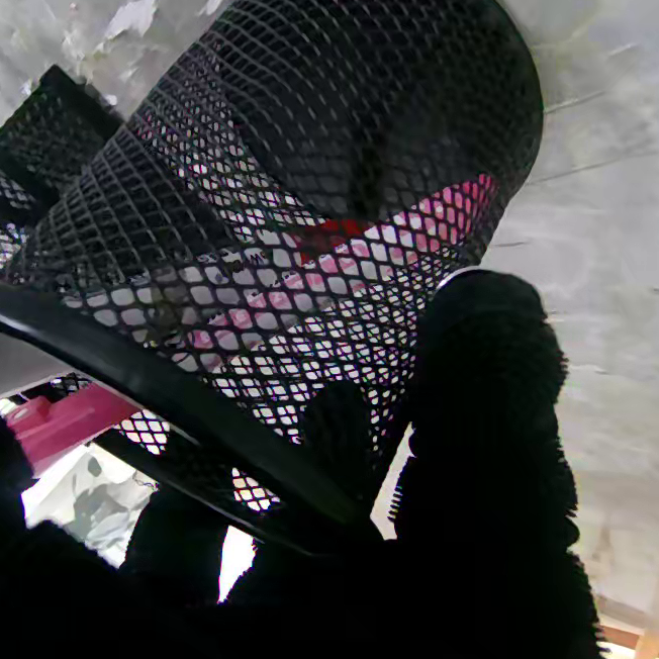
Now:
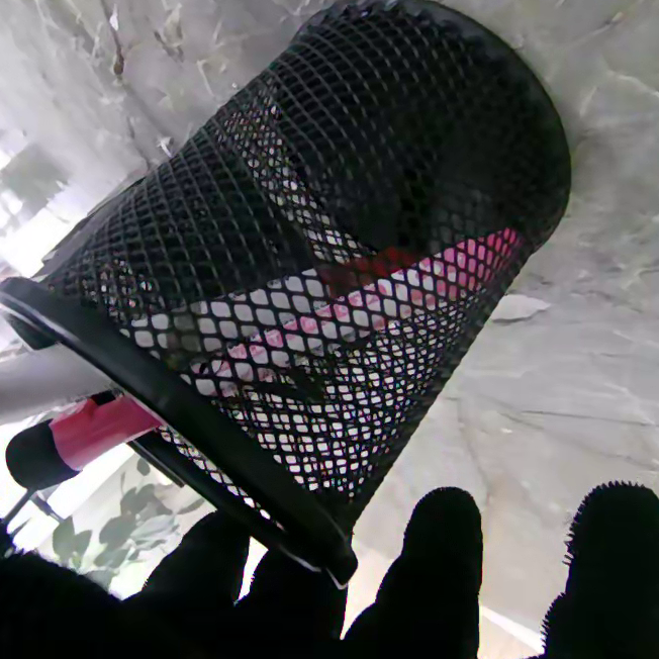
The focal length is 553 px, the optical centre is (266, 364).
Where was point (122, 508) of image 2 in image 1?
[76, 511]
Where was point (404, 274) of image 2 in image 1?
moved
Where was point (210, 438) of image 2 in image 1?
moved
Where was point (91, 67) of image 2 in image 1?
out of view
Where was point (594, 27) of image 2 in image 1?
out of view
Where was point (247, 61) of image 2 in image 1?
out of view
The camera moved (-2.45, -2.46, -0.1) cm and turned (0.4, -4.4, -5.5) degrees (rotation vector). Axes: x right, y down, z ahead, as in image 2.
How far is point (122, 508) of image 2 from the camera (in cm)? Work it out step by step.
In image 1: (76, 511)
Lens distortion: small
With the camera's turn undone = (76, 511) rotated by (-0.4, 4.4, 5.5) degrees = (109, 495)
Shift in x = 109 - 122 = -13 px
Pixels from centre = 109 - 266 = -157 px
Depth = (focal length × move right - pixels from centre × move ahead) / shift = (553 × (-2.45) - (-157) × (-0.1)) / (-13) = (-1354.85 - 15.7) / (-13) = -1370.55 / (-13) = 105.4 cm
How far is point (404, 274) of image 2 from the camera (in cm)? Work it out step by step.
In image 1: it moved, so can't triangulate
Depth by eye ≈ 9.1 cm
